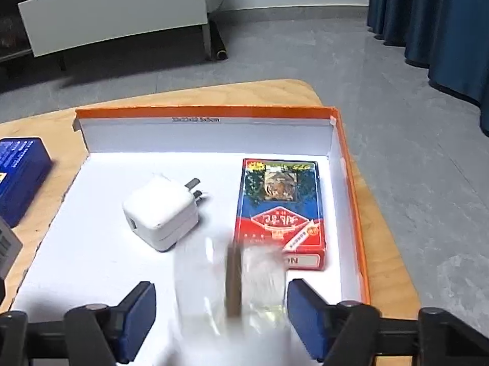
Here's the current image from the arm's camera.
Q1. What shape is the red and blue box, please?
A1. Rectangular

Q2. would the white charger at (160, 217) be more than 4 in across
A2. No.

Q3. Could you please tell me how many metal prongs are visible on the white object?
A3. Two prongs

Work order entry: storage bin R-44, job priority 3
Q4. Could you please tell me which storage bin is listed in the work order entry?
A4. Storage bin R-44

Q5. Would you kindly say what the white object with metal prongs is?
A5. It is a plug-in power adapter, or charger.

